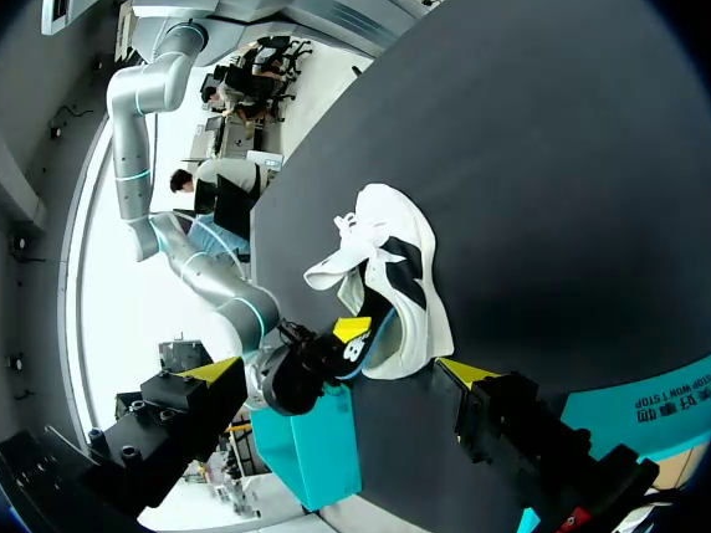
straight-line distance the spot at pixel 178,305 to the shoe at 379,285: 3.038 meters
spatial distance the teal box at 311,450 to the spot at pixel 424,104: 0.656 meters
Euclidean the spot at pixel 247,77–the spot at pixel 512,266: 3.605 meters
